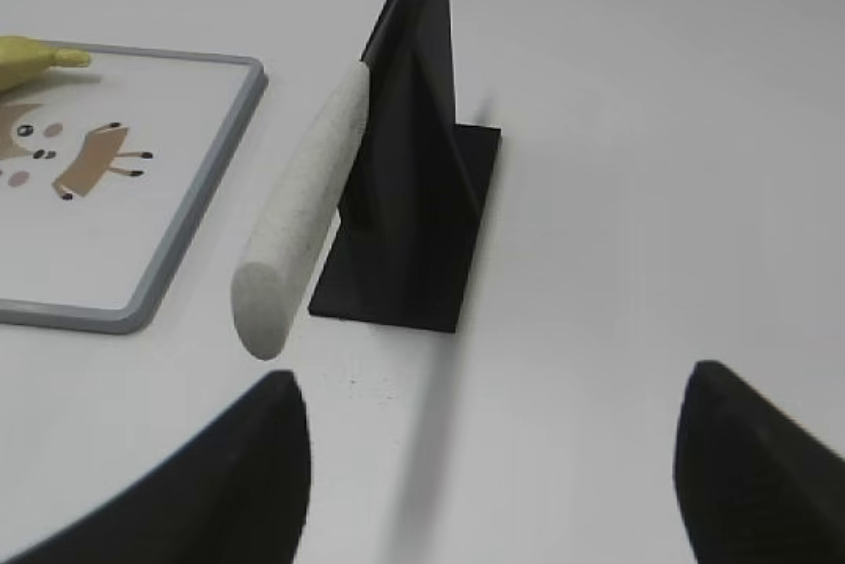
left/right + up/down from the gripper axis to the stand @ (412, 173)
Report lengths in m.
Shift 0.04 meters to the left and 0.04 meters down.
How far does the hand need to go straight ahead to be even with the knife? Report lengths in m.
Estimated 0.13 meters.
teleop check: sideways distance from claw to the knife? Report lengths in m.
My estimate is 0.06 meters to the left.
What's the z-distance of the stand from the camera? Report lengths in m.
Somewhere near 0.38 meters.
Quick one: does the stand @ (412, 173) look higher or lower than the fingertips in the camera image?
In the camera image, the stand @ (412, 173) appears higher than the fingertips.
